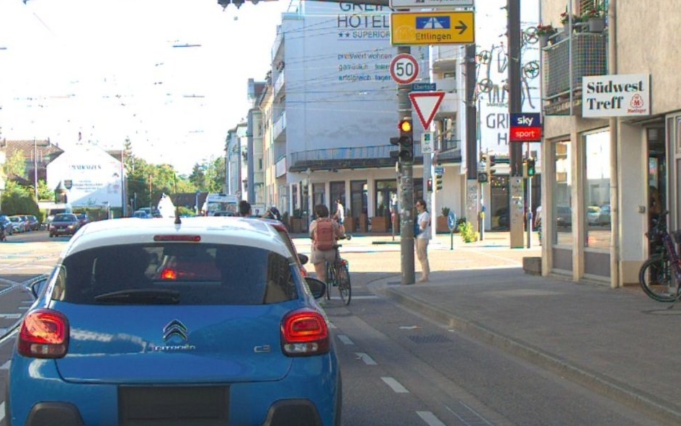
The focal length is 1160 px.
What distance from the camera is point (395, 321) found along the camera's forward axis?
1692 cm

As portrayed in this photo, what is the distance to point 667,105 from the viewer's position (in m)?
17.2

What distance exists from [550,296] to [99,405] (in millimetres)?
13191

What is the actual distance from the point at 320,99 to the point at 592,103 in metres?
56.4

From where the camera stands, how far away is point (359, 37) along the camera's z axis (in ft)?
244

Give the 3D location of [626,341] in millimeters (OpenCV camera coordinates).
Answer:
(2990, 1279, 12284)

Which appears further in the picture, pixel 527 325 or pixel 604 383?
pixel 527 325

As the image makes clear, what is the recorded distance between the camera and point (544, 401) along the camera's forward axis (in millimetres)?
9438

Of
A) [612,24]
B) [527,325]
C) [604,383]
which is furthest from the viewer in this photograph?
[612,24]

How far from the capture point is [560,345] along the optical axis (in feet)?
39.7

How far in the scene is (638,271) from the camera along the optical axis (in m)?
19.1

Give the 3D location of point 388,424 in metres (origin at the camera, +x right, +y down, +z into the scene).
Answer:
(0.35, 1.50, 8.66)

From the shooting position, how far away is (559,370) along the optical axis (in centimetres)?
1124

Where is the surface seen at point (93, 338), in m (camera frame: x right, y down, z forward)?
(-1.18, 0.57, 5.54)

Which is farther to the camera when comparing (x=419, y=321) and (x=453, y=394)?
(x=419, y=321)

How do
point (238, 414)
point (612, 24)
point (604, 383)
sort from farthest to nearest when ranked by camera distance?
point (612, 24) > point (604, 383) > point (238, 414)

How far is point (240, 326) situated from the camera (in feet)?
18.4

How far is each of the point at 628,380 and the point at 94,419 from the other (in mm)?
5639

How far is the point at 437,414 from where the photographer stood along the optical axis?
29.7 ft

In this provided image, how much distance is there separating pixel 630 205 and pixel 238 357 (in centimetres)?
1451

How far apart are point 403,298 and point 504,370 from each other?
29.8 ft

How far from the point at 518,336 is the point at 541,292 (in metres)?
5.60

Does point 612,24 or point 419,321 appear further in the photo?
point 612,24
